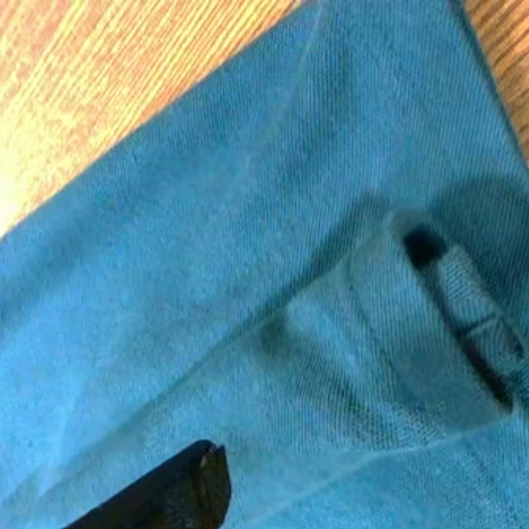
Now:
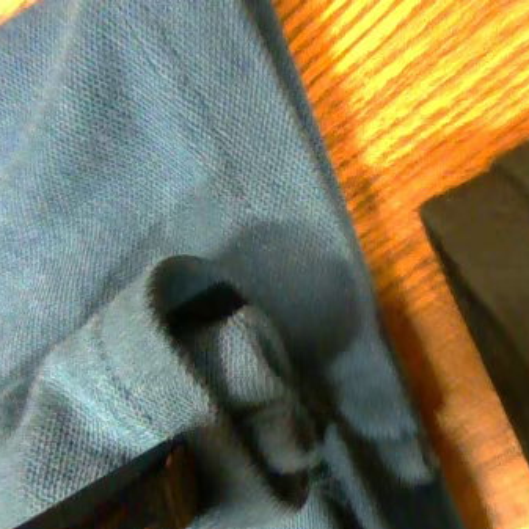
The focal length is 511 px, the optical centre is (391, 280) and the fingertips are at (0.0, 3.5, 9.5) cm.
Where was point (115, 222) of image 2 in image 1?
[335, 187]
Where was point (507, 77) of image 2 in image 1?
out of view
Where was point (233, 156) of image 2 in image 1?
[437, 125]
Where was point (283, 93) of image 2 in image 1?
[479, 69]
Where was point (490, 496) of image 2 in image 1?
out of view
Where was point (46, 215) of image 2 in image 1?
[286, 185]
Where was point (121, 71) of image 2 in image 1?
[352, 64]
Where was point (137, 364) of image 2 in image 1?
[379, 294]
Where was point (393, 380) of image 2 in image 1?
out of view
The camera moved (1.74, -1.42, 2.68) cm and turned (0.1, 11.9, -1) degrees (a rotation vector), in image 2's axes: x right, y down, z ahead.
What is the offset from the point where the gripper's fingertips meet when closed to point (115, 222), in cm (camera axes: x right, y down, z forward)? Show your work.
Match in image 1: (335, 187)
Lens distortion: small
Corrected for the turn = (335, 187) rotated by (-0.1, -11.9, 1) degrees = (225, 182)
Shift in x = 225 − 115 = 110 px
Pixels from centre = 225 − 391 = -166 px
Depth = (focal length × move right − pixels from centre × move ahead) / shift = (511 × 1.74 − (-166) × 2.68) / 110 = (889.14 − (-444.88)) / 110 = 1334.02 / 110 = 12.1 cm
Right of the camera = (x − centre x) × depth / focal length = (115 − 391) × 12.1 / 511 = -6.5 cm
Down from the camera = (y − centre y) × depth / focal length = (222 − 280) × 12.1 / 511 = -1.4 cm
Offset = (right, down, depth) − fingertips = (-6.5, -1.4, 12.1) − (0.0, 3.5, 9.5) = (-6.5, -4.9, 2.6) cm
Between the fingers? no
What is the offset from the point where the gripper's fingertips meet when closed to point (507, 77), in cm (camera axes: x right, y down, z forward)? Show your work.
Match in image 1: out of view, so can't triangulate
Estimated depth ≈ 10.2 cm
Right of the camera = (x − centre x) × depth / focal length = (507 − 391) × 10.2 / 511 = 2.3 cm
Down from the camera = (y − centre y) × depth / focal length = (77 − 280) × 10.2 / 511 = -4.1 cm
Offset = (right, down, depth) − fingertips = (2.3, -4.1, 10.2) − (0.0, 3.5, 9.5) = (2.3, -7.6, 0.7) cm
Between the fingers? no
